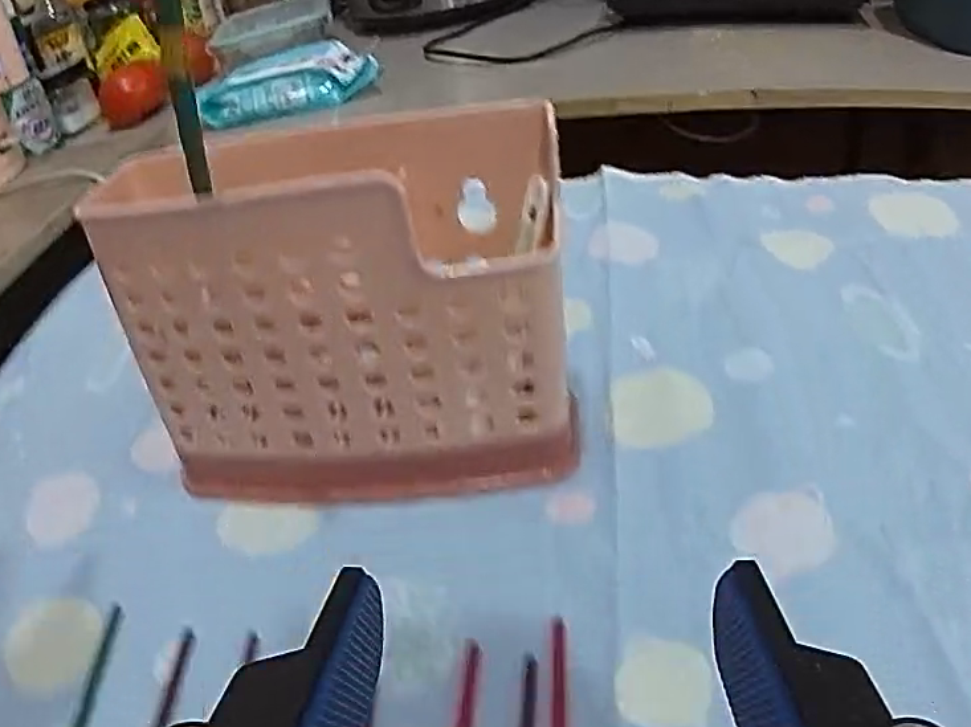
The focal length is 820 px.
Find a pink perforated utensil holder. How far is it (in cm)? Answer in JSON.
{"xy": [339, 327], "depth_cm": 30.0}
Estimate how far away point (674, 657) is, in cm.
27.1
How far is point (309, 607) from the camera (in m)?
0.305
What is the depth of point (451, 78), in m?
0.761
